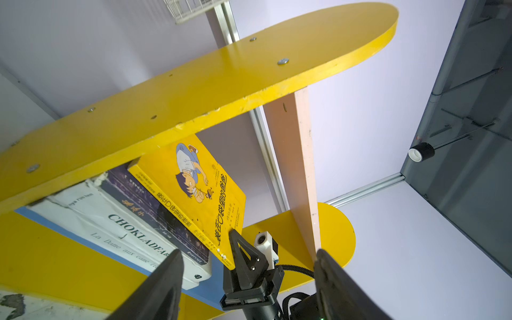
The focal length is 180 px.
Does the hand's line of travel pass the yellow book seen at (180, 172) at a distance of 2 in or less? No.
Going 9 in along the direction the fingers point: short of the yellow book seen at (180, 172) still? No.
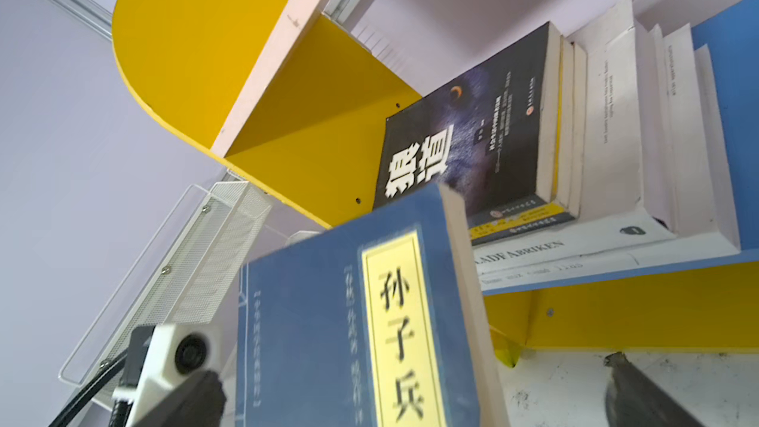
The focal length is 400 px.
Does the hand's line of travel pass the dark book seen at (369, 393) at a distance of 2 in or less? No.
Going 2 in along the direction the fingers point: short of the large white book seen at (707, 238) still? Yes.
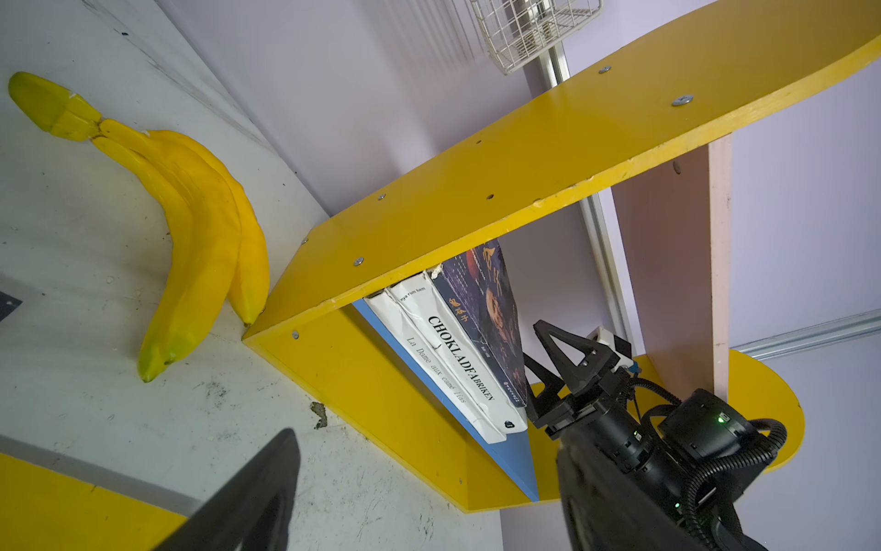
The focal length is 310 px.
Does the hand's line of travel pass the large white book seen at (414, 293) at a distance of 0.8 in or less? No.
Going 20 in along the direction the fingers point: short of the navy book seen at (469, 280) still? No.
